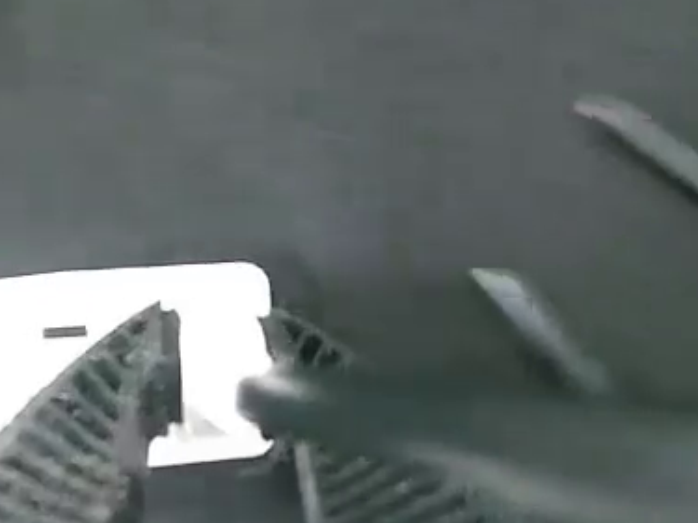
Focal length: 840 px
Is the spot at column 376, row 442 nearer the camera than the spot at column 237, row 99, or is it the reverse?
Of the two, the spot at column 376, row 442 and the spot at column 237, row 99, the one nearest the camera is the spot at column 376, row 442.
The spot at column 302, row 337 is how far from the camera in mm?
The depth of the spot at column 302, row 337 is 122 mm.
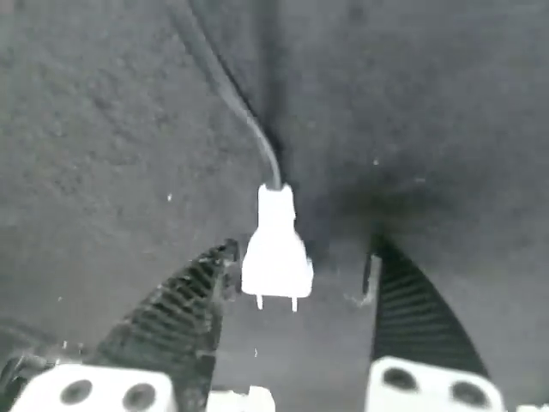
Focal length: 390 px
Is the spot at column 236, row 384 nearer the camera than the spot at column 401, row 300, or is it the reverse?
Of the two, the spot at column 236, row 384 and the spot at column 401, row 300, the one nearest the camera is the spot at column 401, row 300.
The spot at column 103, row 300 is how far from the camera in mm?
The depth of the spot at column 103, row 300 is 186 mm.
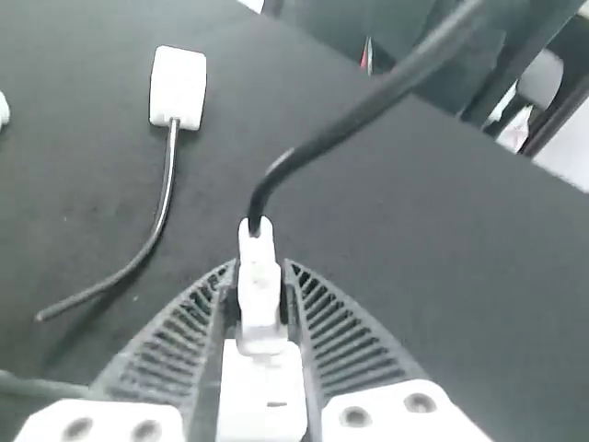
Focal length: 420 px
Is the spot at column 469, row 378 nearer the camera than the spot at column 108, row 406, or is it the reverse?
Of the two, the spot at column 469, row 378 and the spot at column 108, row 406, the one nearest the camera is the spot at column 108, row 406.
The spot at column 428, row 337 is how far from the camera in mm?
The depth of the spot at column 428, row 337 is 187 mm.
